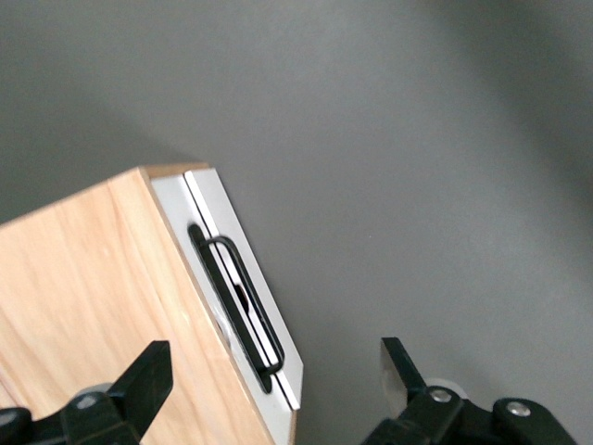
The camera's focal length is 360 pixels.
Sideways adjustment for the drawer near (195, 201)? (in cm) Reply in plain English.
The lateral offset of the drawer from the gripper fingertips is 11.1 cm left.
Up or down relative to the camera picture to get the arm pointing at the black handle near (202, 245)? Reply in plain English.
In the wrist camera frame, the gripper points at the black handle near (202, 245) by going up.
In order to align with the black handle near (202, 245), should the arm translate left or right? Reply in plain English.
To center on the black handle near (202, 245), the arm must translate left.
Along the gripper's pointing direction, would the drawer lie beyond a 60 cm advance? Yes or no?
no
